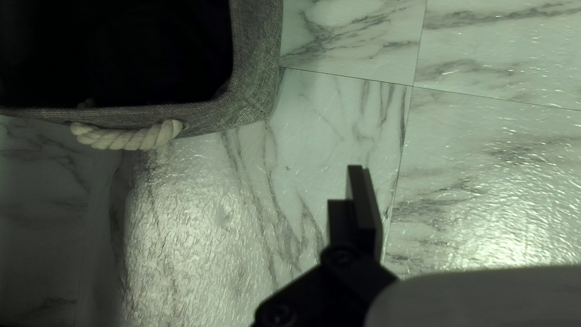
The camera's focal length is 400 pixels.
When you look at this picture and think about how far things are from the camera, which would you say is nearer, the spot at pixel column 399, row 288 or the spot at pixel column 490, row 18?
Answer:
the spot at pixel column 399, row 288
The spot at pixel column 101, row 239 — depth? (in cm)
Answer:
42.1 cm
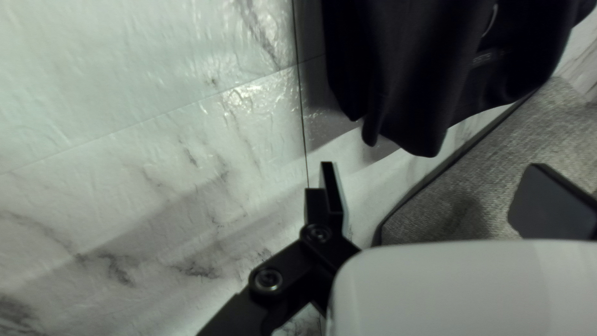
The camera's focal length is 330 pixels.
When you look at this picture and think about how far things are from the camera, which would you say is nearer, the spot at pixel column 53, row 79 or the spot at pixel column 492, row 221?
Answer:
the spot at pixel column 53, row 79
The spot at pixel column 292, row 83 — depth? (in cm)
Answer:
18.5 cm
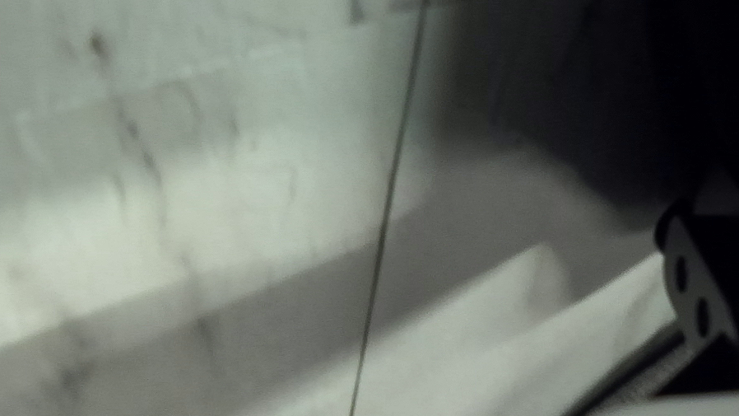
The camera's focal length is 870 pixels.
When you look at this picture and think about how far things are from the camera, which would you say is nearer, the spot at pixel column 53, row 133 or the spot at pixel column 500, row 305?
Answer:
the spot at pixel column 53, row 133
The spot at pixel column 390, row 99 — depth? (in cm)
Answer:
13.6 cm
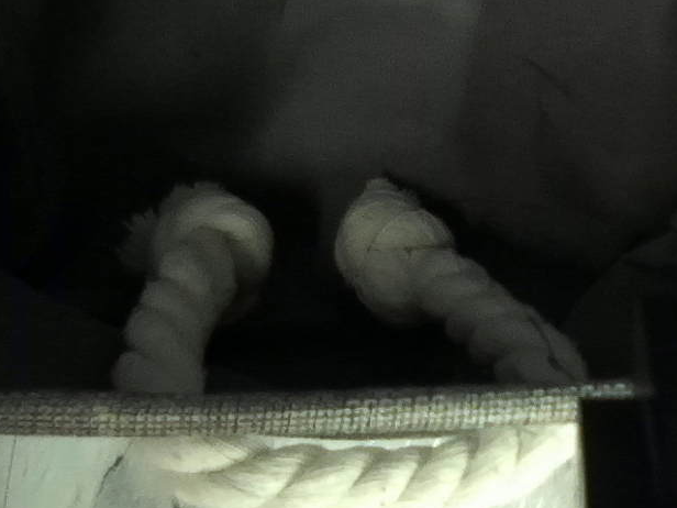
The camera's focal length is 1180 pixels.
When you look at this picture and think about how far things are from the camera, which would you say is nearer, the spot at pixel column 123, row 488 or the spot at pixel column 532, row 344?
Answer:
the spot at pixel column 532, row 344
The spot at pixel column 23, row 178 — depth? (in cm)
Answer:
31.4 cm
